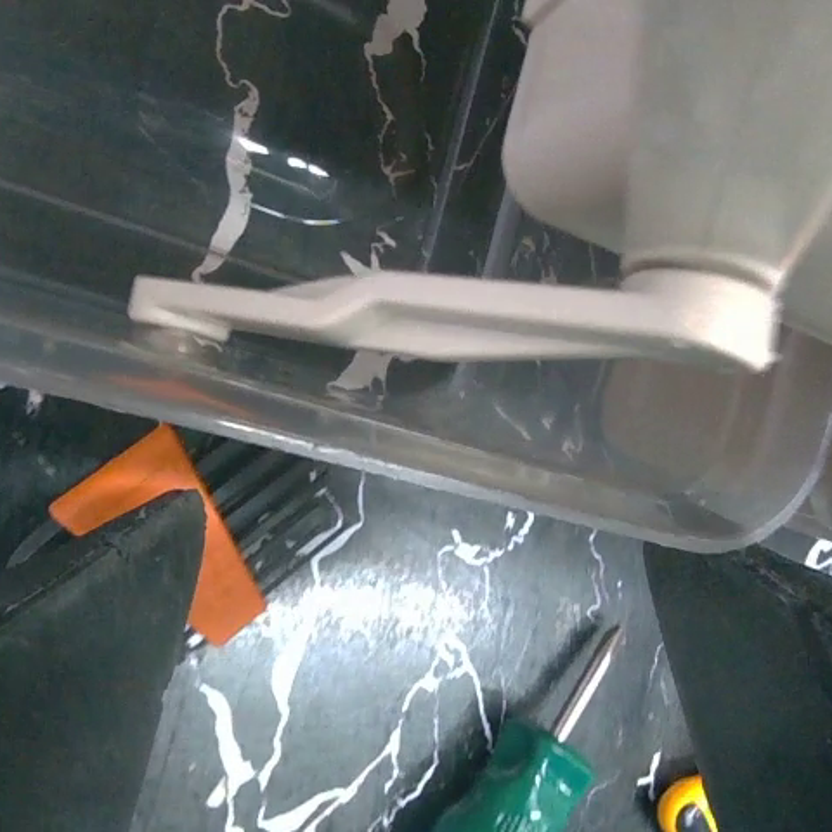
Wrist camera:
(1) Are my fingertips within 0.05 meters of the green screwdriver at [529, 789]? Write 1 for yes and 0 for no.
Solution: 0
